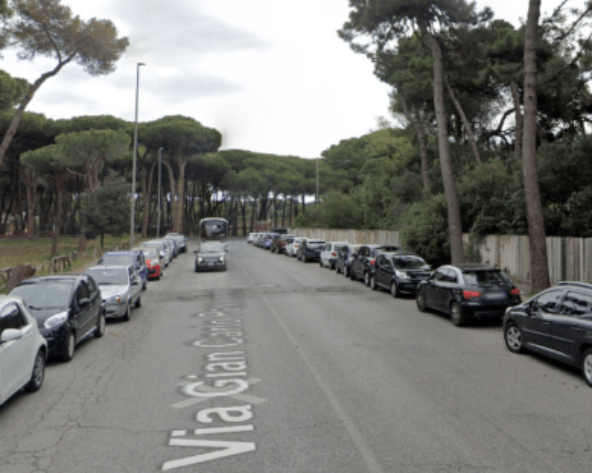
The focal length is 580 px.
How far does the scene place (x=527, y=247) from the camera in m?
20.2

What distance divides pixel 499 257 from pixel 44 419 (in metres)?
18.4

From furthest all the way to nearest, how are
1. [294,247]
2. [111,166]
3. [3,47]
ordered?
[111,166] > [294,247] > [3,47]

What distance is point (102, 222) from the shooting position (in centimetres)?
4021

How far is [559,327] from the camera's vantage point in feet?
28.7

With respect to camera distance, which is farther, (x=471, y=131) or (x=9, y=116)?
(x=9, y=116)

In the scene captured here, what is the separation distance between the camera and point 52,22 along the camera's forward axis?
28.6 meters

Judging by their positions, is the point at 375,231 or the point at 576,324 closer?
the point at 576,324

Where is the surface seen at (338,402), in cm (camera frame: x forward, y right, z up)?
(746, 56, -208)

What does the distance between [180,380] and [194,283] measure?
1596cm

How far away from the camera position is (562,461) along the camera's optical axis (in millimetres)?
5394

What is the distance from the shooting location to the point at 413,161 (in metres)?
38.0

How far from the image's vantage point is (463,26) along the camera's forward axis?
849 inches

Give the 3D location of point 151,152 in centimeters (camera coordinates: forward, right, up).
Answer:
(6737, -1631, 967)

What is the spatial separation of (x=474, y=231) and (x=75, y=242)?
1787 inches

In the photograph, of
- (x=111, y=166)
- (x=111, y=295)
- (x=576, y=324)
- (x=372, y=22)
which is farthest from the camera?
(x=111, y=166)

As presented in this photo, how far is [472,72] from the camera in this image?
22686 mm

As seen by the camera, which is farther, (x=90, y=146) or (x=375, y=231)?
(x=90, y=146)

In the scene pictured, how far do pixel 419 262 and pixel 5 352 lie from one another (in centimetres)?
1485

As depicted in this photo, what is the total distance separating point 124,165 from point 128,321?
54539 millimetres

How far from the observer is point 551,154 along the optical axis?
2054 cm

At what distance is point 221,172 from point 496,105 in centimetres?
4638

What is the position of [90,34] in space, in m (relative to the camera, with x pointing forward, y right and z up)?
(29.08, -10.09, 10.06)
